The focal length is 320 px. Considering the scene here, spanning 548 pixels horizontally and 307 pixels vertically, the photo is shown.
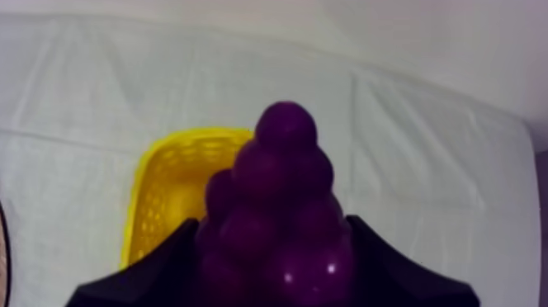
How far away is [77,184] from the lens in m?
0.34

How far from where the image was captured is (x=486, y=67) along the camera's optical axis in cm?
42.3

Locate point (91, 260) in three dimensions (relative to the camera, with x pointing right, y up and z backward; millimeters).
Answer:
(-214, -124, -316)

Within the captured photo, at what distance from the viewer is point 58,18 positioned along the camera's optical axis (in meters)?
0.39

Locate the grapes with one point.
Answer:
[279,197]

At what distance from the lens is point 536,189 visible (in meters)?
0.48

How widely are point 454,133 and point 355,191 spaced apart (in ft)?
0.71

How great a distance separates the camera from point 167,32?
16.46 inches

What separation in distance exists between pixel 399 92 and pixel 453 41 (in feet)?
0.39

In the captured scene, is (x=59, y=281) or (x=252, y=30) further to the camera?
(x=252, y=30)

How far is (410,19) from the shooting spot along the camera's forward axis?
14.74 inches

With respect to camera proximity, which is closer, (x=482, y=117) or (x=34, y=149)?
(x=34, y=149)

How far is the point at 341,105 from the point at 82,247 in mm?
383

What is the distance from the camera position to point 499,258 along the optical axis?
0.42 meters

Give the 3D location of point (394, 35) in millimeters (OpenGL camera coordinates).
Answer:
(168, 168, -408)

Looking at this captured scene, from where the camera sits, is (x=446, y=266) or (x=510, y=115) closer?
(x=446, y=266)

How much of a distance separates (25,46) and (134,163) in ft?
0.92

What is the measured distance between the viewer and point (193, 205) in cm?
35.1
